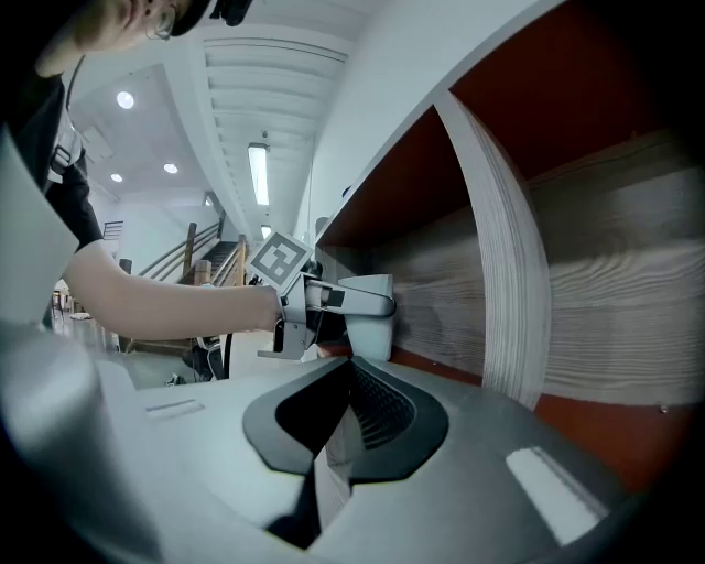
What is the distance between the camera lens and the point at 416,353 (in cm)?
24.2

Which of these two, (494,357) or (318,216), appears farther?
(318,216)

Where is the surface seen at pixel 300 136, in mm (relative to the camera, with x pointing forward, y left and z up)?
(1440, 587, 1567)

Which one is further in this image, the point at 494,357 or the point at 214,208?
the point at 214,208

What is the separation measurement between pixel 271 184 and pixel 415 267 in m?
2.76

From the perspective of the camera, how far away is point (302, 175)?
207.6 cm

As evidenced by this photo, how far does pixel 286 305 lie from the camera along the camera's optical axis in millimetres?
185

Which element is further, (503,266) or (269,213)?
(269,213)

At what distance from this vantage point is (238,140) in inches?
51.72

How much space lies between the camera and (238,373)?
2.167 feet

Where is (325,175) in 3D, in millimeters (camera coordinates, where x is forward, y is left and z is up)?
(897, 171, 622)

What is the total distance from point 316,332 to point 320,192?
1025 mm

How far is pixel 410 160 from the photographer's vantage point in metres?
0.11

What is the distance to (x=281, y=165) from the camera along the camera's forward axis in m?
1.85

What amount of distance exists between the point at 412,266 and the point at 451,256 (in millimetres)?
72

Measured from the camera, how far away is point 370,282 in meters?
0.21

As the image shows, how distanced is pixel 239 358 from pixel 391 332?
809 millimetres

